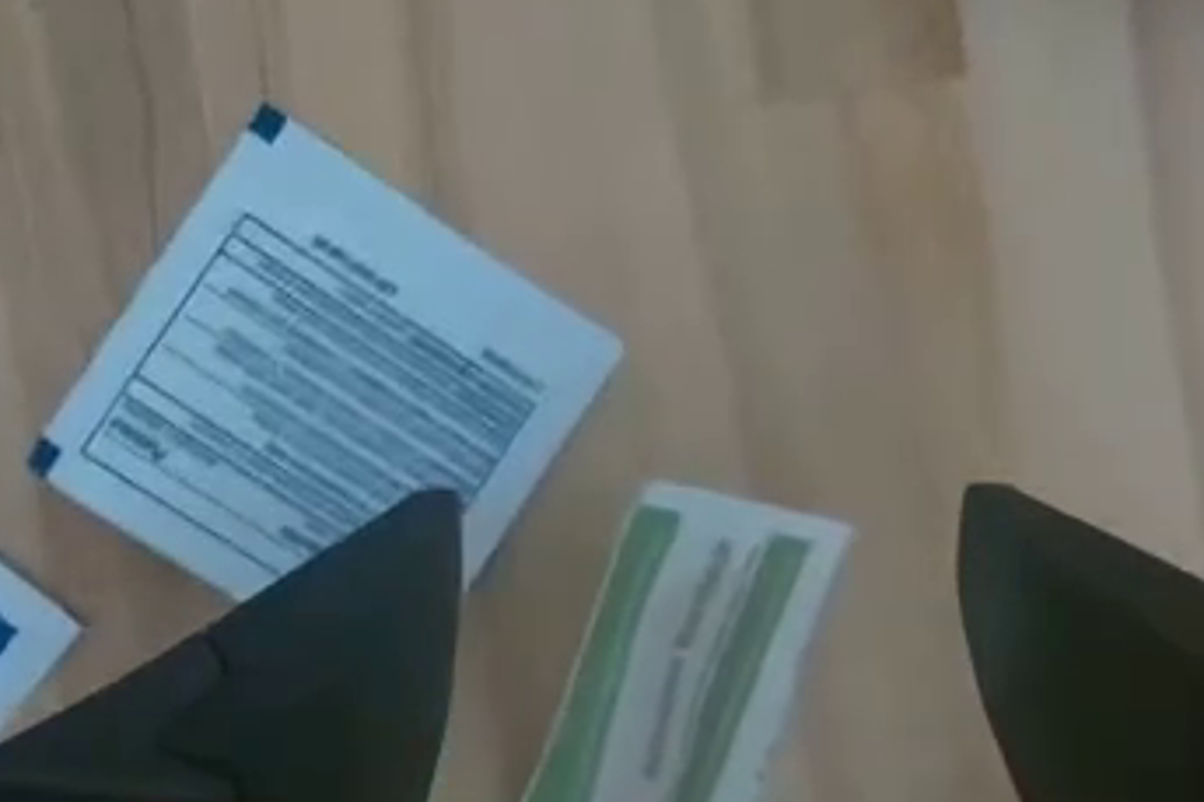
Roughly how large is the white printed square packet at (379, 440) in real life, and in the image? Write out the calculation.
Physical span: about 5.1 cm
Edges: (140, 281), (510, 528)
Span in pixels = sqrt((510 - 140)^2 + (528 - 281)^2) = 445 px
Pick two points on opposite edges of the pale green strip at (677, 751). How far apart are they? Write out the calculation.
Physical span: about 2.6 cm
Edges: (557, 712), (760, 779)
Span in pixels = sqrt((760 - 557)^2 + (779 - 712)^2) = 214 px
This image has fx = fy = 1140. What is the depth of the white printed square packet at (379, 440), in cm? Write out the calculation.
Depth = focal length * physical span / span in pixels = 1140 * 5.1 / 445 = 13.1 cm
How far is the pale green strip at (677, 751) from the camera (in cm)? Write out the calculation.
Depth = focal length * physical span / span in pixels = 1140 * 2.6 / 214 = 13.9 cm
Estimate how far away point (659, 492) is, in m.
0.137
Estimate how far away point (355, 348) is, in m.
0.131
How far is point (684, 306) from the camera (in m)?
0.136
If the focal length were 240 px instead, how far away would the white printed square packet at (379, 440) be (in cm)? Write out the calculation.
Depth = focal length * physical span / span in pixels = 240 * 5.1 / 445 = 2.8 cm
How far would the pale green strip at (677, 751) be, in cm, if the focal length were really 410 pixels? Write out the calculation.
Depth = focal length * physical span / span in pixels = 410 * 2.6 / 214 = 5.0 cm
